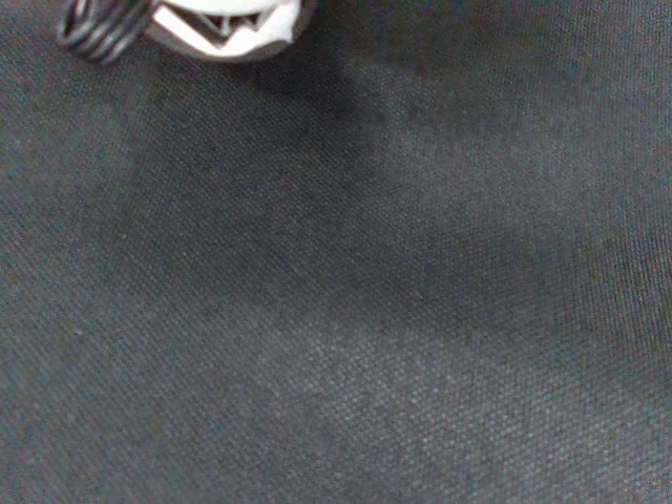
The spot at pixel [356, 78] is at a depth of 11.8 centimetres.
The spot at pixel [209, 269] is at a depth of 10.0 centimetres.
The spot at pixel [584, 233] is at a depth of 10.7 centimetres.
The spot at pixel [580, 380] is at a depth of 9.6 centimetres.
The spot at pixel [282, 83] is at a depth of 11.6 centimetres.
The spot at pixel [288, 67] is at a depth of 11.8 centimetres.
